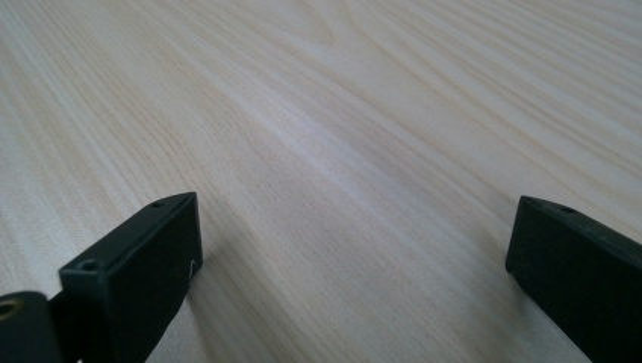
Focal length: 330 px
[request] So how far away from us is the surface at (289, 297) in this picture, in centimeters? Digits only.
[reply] 9.4
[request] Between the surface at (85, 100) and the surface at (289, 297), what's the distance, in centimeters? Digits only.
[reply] 11.1
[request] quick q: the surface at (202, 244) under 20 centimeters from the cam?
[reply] yes
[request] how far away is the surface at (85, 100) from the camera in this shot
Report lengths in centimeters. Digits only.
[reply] 12.8
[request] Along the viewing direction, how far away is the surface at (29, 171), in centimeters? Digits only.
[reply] 11.4
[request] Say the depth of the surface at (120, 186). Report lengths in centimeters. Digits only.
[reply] 11.1
